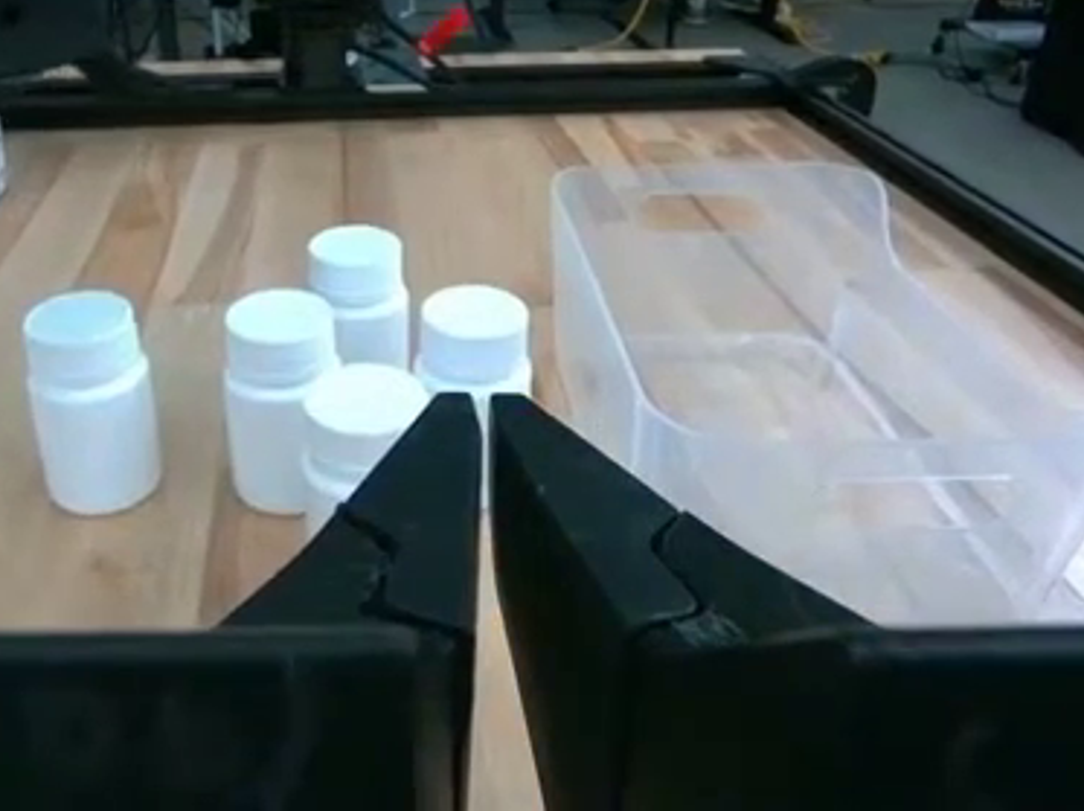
Q: Were this image turned on its side clockwise, would the outer bottle at (88, 370) be shown above or below the cap at (283, 344)? Format: JSON
A: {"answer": "above"}
Q: To line the cap at (283, 344) up vertically with the outer bottle at (88, 370) in the picture, must the cap at (283, 344) slide to the right? Format: JSON
A: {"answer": "no"}
